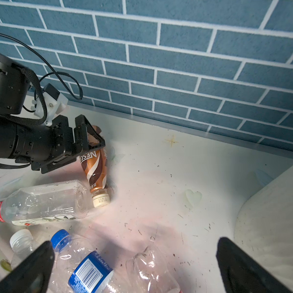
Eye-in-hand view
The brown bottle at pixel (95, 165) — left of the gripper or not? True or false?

True.

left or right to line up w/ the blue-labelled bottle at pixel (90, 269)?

left

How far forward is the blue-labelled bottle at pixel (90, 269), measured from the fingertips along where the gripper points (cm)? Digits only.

9

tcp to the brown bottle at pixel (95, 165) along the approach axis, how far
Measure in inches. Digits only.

9

